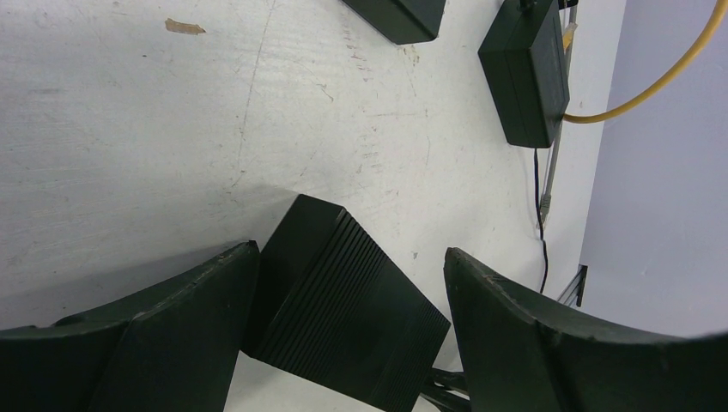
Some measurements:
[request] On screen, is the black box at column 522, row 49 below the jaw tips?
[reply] No.
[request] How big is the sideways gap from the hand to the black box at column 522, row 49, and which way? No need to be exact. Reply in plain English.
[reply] It comes to 11 centimeters right.
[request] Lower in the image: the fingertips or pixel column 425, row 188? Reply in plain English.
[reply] The fingertips are lower in the image.
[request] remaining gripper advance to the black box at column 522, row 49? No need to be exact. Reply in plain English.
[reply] Around 15 centimeters forward.
